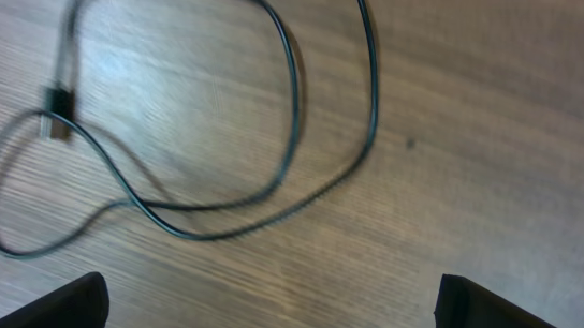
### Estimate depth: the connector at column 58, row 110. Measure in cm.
19.3 centimeters

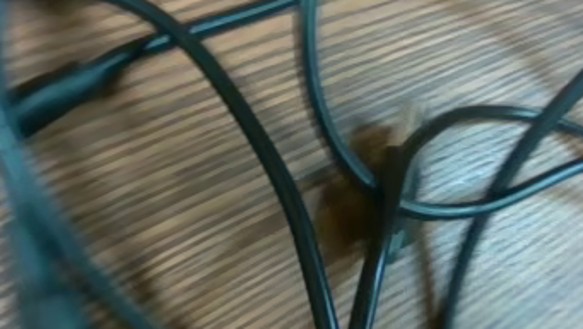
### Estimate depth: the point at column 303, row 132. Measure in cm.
11.9 centimeters

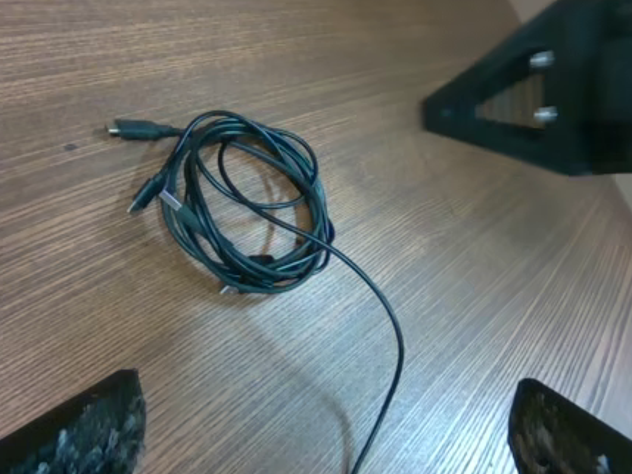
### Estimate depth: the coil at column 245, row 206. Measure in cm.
32.0 centimeters

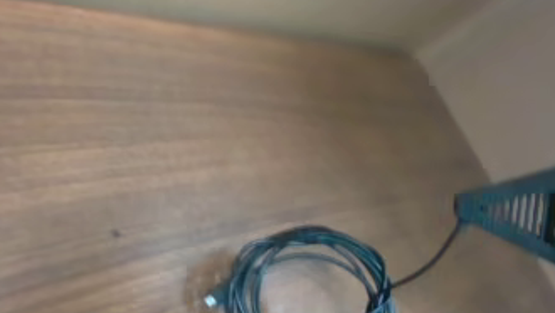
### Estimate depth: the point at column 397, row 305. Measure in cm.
58.4 centimeters

